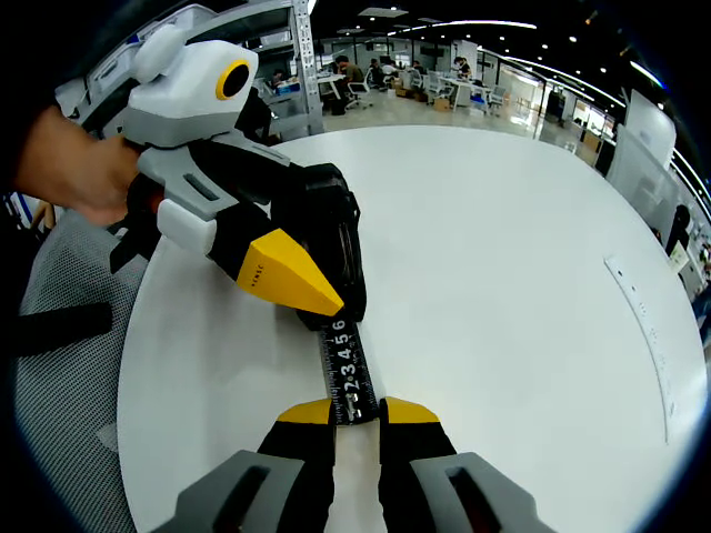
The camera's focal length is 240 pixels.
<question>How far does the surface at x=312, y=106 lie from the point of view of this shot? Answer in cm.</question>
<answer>71.5cm</answer>
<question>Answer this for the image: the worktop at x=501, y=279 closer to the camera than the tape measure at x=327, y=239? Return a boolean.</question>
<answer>false</answer>
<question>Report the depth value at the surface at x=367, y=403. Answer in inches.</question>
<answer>4.2in</answer>
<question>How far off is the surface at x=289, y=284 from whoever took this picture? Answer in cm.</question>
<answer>10.1cm</answer>
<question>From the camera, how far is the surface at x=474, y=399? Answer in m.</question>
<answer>0.123m</answer>
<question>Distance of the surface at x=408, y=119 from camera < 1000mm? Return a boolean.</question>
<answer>false</answer>
